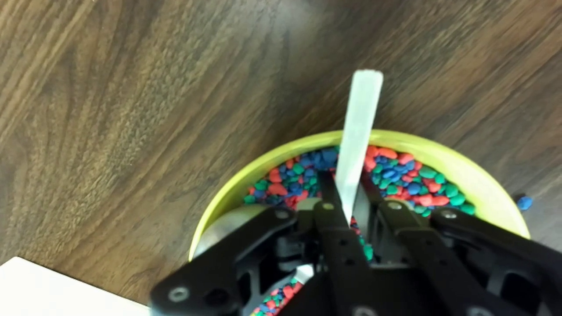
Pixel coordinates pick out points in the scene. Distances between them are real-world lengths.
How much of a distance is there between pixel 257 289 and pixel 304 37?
5.75 inches

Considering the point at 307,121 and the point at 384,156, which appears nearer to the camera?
the point at 384,156

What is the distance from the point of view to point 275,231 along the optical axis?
0.363 ft

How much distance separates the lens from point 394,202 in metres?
0.13

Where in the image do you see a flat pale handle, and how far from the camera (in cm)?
(360,114), 13.9 cm

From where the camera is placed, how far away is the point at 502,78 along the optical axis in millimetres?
192

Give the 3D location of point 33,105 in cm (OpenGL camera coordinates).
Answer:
(-17.0, 3.6, -21.9)

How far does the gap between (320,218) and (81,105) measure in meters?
0.19

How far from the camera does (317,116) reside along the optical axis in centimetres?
20.7

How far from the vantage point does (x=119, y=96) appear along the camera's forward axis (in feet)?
0.70

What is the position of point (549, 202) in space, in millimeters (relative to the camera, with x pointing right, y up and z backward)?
(177, -29, -214)

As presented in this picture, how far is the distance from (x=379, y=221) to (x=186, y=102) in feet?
0.48

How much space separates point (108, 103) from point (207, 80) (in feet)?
0.23

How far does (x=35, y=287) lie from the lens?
0.796ft

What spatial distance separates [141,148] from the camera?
0.22m

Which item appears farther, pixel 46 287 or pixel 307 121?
pixel 46 287

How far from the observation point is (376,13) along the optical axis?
0.609 feet
